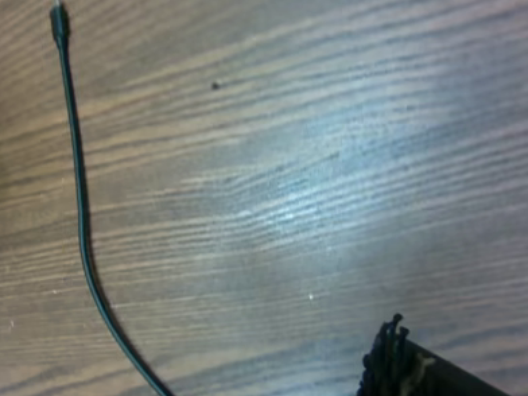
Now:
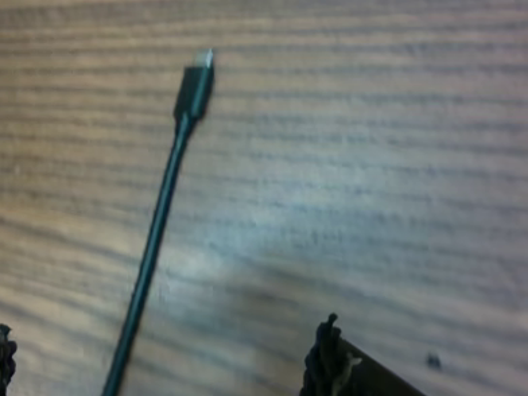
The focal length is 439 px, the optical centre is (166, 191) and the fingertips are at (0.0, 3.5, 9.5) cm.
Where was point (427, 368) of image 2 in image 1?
[213, 90]
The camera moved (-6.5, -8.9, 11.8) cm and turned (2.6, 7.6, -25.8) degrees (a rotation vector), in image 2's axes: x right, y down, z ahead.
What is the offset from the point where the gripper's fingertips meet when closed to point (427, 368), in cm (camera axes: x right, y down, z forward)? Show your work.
Same point in image 1: (213, 90)
Lens distortion: small
With the camera's turn undone = (213, 90) rotated by (-2.6, -7.6, 25.8) degrees = (190, 128)
Disparity in y = 128 - 368 = -240 px
Pixels from centre = 128 - 191 = -63 px
Depth = (focal length * move down - pixels from centre * move ahead) / disparity = (439 * (-8.9) - (-63) * 11.8) / (-240) = (-3907.1 - (-743.4)) / (-240) = -3163.7 / (-240) = 13.2 cm
Right of the camera ≈ 8.0 cm
Down from the camera ≈ 5.4 cm
From the fingertips = (right, down, depth) - fingertips = (8.0, 5.4, 13.2) - (0.0, 3.5, 9.5) = (8.0, 1.9, 3.7) cm
Between the fingers? no
